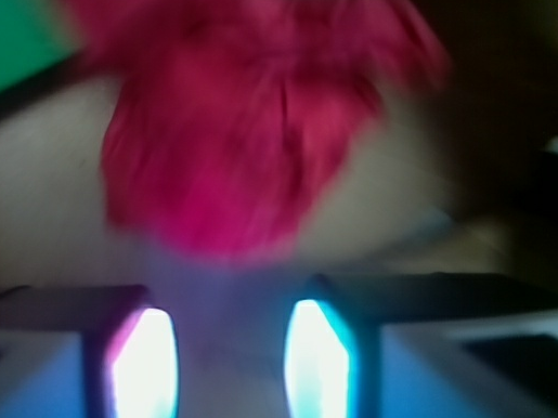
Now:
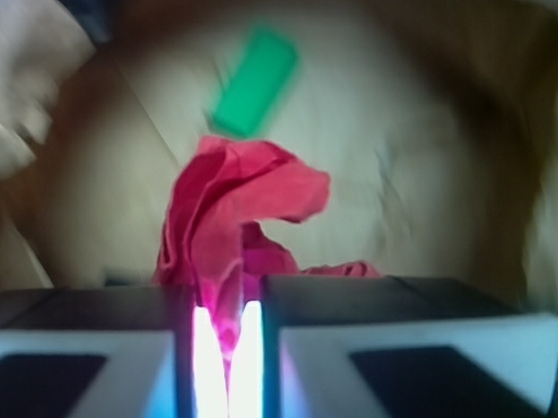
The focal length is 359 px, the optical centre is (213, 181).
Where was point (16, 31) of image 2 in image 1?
out of view
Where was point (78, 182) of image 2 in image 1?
out of view
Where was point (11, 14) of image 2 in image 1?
out of view
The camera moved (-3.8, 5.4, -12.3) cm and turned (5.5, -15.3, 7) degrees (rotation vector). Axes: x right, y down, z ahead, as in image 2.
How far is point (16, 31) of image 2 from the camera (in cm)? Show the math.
In image 1: out of view, so can't triangulate
Depth ≈ 12.7 cm
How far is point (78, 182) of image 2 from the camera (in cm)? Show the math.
In image 1: out of view, so can't triangulate
Depth ≈ 21.1 cm
